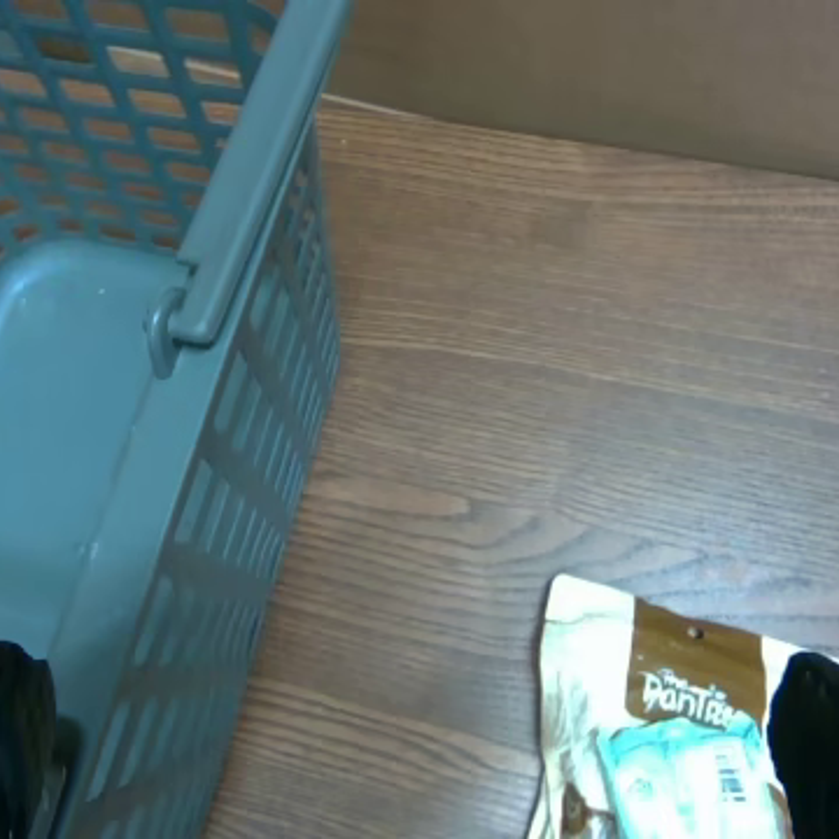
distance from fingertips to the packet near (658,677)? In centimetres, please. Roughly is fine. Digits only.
32
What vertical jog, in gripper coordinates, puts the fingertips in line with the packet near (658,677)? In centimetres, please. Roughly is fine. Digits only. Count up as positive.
-20
